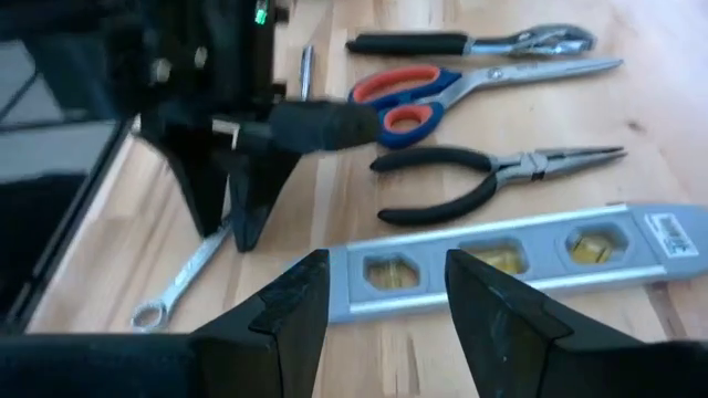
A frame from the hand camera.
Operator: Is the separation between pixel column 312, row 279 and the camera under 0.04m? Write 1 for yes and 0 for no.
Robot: 0
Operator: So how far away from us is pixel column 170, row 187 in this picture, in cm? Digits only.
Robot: 27.7
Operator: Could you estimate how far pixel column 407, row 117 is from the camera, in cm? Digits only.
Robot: 26.6
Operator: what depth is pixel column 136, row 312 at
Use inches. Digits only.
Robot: 8.6
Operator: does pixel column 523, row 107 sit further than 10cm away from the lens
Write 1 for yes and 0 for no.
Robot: 1
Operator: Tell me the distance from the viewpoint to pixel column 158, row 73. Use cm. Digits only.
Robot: 14.5
